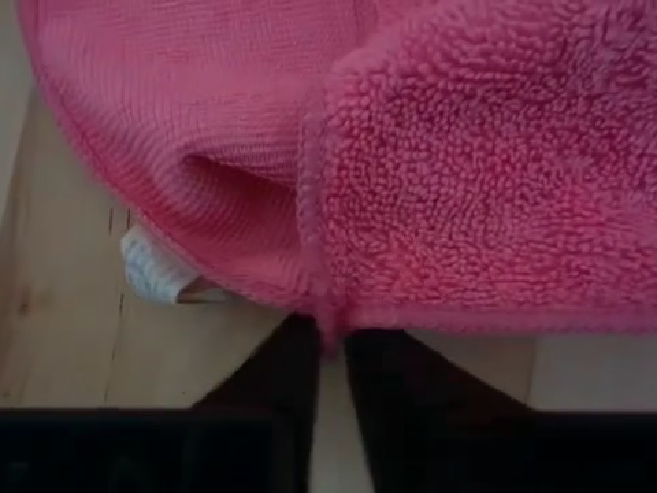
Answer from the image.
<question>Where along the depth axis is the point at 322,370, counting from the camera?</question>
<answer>Estimated at 10.5 cm.</answer>
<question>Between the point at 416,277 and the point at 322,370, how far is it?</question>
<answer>That's roughly 3.2 cm.</answer>
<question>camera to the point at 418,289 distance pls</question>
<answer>Approximately 9.7 cm.</answer>
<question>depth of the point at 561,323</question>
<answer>Roughly 10.1 cm from the viewpoint.</answer>
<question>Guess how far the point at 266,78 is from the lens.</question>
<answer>About 10.0 cm.</answer>
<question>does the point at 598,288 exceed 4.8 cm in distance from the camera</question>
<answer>yes</answer>
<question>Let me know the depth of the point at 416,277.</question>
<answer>The point at 416,277 sits about 9.7 cm away.</answer>
